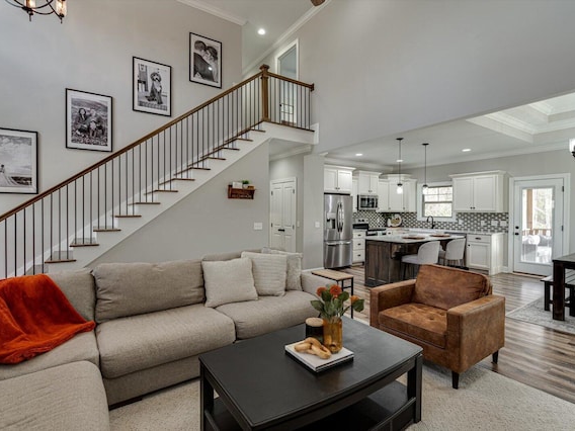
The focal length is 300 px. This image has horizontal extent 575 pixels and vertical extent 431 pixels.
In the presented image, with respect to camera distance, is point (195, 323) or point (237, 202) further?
point (237, 202)

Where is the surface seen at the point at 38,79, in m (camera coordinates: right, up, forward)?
(-3.69, 2.02, 4.38)

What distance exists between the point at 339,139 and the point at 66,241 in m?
4.83

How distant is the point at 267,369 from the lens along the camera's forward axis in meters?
1.65

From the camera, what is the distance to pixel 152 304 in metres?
2.63

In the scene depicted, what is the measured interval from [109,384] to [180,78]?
532cm

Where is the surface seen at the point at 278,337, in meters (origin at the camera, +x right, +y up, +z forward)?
(-0.06, -0.85, 2.06)

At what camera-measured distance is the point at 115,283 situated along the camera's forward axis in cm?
252

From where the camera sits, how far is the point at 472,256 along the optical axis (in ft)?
22.7

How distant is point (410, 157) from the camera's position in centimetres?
765

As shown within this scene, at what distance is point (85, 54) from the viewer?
15.6 ft

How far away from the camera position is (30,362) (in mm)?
1784

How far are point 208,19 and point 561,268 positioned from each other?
23.6 ft

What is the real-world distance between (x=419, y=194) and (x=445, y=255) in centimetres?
326

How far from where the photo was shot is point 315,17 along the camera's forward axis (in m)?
6.07

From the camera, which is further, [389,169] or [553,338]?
[389,169]

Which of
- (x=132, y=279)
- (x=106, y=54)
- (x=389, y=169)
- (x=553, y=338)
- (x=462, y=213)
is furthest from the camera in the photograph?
(x=389, y=169)

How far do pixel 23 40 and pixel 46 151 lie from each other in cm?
160

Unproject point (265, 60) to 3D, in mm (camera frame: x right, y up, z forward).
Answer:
(-578, 4149, 7883)

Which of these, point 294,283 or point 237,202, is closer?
point 294,283

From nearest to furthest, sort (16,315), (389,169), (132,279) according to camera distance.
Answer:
(16,315) → (132,279) → (389,169)

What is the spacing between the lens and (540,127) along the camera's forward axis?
5873 millimetres

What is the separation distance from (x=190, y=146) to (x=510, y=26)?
16.5 ft
